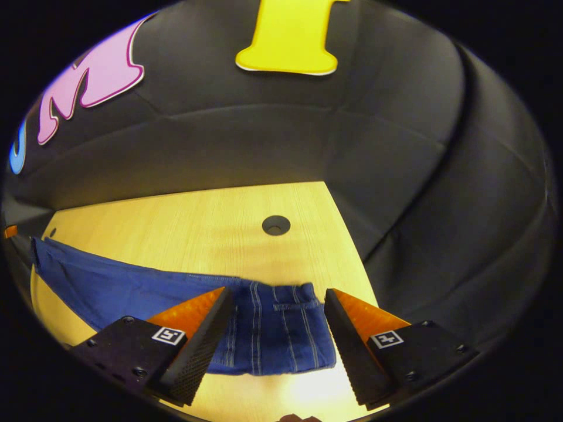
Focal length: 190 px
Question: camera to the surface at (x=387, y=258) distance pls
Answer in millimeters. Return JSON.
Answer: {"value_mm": 521}

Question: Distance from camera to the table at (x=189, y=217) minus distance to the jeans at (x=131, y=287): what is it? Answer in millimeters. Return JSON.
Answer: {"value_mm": 128}

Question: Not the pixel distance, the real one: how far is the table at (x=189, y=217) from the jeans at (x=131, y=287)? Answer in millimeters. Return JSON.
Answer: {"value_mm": 198}

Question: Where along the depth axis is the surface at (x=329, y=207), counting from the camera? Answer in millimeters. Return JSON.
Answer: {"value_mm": 377}

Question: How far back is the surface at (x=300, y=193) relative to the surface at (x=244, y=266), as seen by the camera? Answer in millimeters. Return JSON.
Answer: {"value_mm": 136}

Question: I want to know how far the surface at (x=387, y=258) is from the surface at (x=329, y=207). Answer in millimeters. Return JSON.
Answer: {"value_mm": 340}

